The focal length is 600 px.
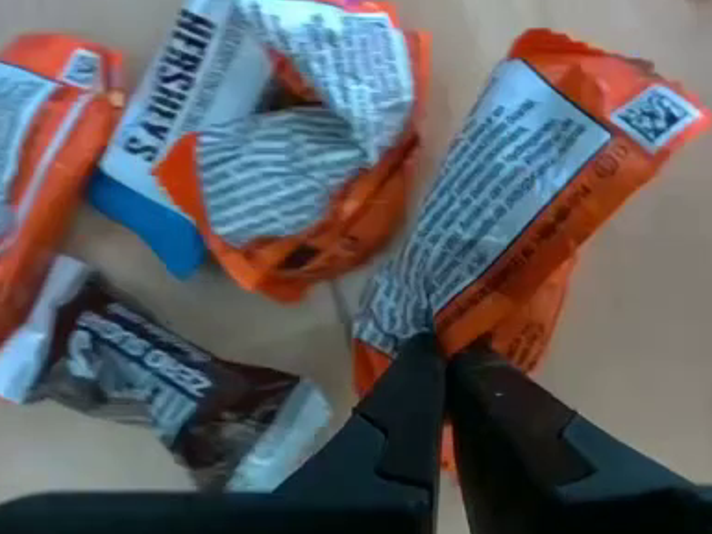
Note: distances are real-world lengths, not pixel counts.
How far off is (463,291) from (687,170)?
1.98 inches

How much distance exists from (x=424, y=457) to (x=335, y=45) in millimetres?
65

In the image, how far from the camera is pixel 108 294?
128 mm

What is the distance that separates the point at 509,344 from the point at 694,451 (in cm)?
4.2

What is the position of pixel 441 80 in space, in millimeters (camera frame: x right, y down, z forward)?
(17, -37, 117)

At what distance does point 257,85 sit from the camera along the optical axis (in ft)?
0.374

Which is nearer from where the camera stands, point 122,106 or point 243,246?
point 243,246

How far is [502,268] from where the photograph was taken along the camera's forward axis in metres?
0.088

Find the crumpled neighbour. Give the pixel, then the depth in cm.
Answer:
(304, 172), 10.1 cm

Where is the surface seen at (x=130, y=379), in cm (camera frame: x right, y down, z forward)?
(-4.1, 2.1, 11.4)

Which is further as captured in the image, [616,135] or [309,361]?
[309,361]

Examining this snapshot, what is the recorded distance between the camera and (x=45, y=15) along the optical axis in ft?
0.467

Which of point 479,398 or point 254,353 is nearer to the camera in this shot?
point 479,398

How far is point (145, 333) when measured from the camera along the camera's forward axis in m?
0.117

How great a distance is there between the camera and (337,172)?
99 mm

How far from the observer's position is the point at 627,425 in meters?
0.108

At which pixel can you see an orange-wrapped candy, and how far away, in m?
(524, 198), 0.084 m

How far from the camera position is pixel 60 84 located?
0.417 feet

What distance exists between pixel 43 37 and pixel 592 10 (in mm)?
115
